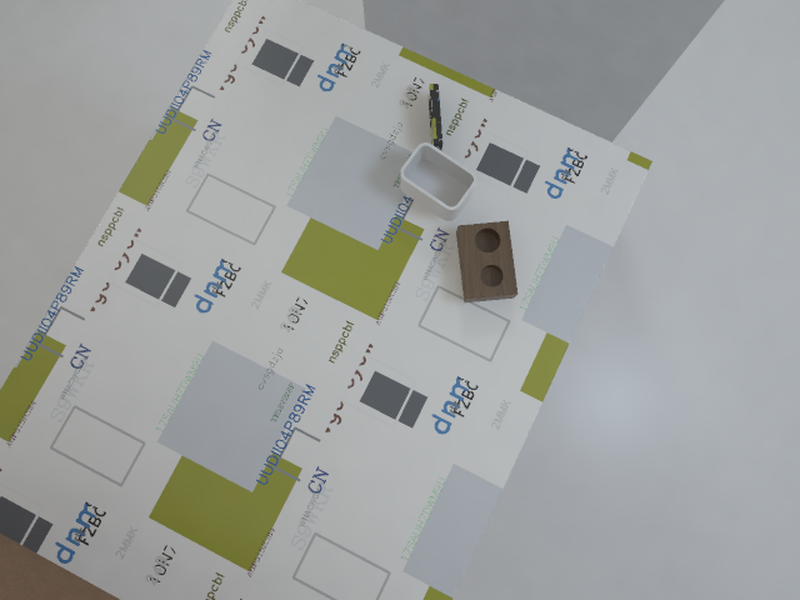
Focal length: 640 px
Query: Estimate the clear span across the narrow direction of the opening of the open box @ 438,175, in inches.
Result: 2.1 in
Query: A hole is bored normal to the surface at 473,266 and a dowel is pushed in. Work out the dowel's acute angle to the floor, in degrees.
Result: 90 degrees
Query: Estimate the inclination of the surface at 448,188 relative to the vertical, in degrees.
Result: 90 degrees
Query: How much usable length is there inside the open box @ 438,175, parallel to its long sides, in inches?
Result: 3.3 in
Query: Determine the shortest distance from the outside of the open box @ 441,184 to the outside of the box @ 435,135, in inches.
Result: 0.3 in
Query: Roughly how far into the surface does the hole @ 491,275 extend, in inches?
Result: 0.6 in
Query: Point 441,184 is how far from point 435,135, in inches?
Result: 2.7 in
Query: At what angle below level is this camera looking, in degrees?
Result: 80 degrees
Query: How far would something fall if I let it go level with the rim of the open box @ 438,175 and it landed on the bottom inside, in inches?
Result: 1.9 in
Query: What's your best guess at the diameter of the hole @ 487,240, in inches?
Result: 1.3 in
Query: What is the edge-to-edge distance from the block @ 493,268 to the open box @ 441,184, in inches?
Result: 0.7 in
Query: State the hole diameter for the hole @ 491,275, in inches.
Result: 1.2 in
